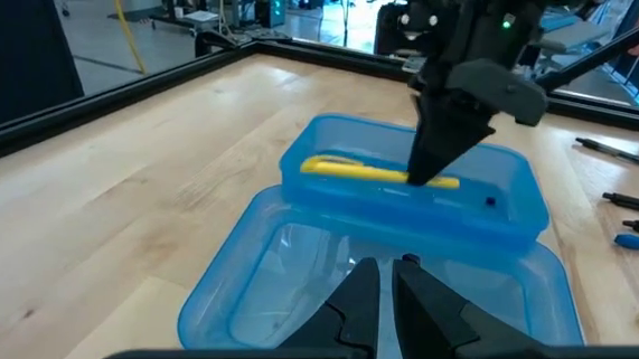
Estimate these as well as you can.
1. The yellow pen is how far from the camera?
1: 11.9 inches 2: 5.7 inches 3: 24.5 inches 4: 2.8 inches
1: 11.9 inches
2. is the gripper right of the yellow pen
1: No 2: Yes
2: Yes
